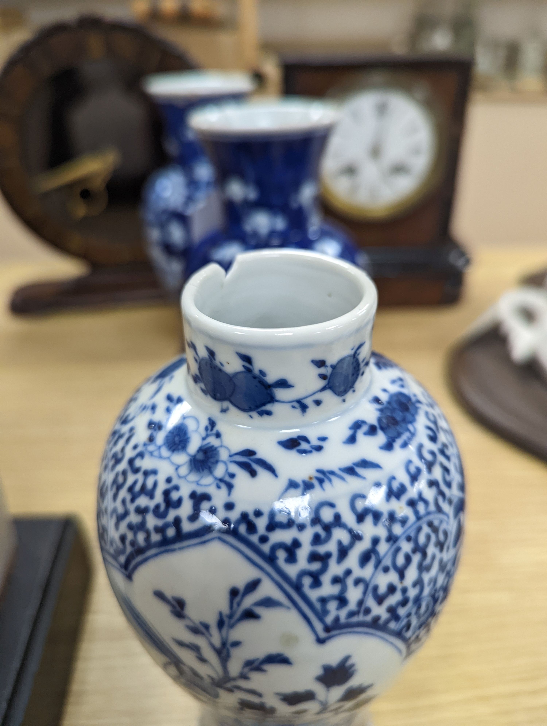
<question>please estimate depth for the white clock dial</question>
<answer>The distance between the lens and the white clock dial is 1.022 m.</answer>
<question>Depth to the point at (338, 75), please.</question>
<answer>The scene depth at the point at (338, 75) is 0.981 m.</answer>
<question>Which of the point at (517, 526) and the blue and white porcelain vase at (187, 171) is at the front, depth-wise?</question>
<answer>The nearer to the camera, of the point at (517, 526) and the blue and white porcelain vase at (187, 171), is the point at (517, 526).</answer>
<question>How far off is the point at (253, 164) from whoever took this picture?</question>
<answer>The distance between the lens and the point at (253, 164) is 0.768 m.</answer>
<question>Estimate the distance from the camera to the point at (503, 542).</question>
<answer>The depth of the point at (503, 542) is 0.748 m.</answer>
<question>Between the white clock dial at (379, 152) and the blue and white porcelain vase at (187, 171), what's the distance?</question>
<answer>Going straight from the white clock dial at (379, 152) to the blue and white porcelain vase at (187, 171) covers 0.213 m.</answer>
